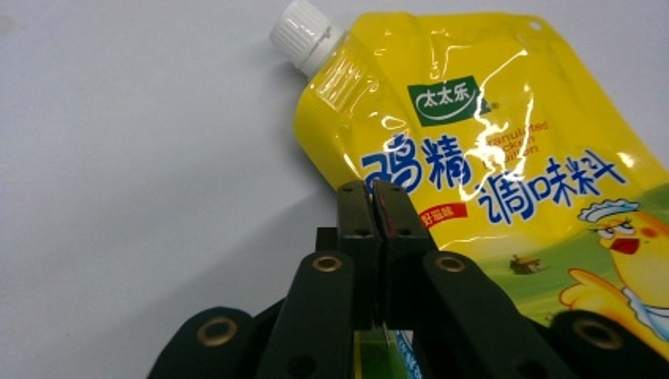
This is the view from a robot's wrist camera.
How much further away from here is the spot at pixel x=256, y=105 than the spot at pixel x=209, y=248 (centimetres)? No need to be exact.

2

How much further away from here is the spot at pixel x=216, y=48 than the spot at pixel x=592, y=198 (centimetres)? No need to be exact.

2

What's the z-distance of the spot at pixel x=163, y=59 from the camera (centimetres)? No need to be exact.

13

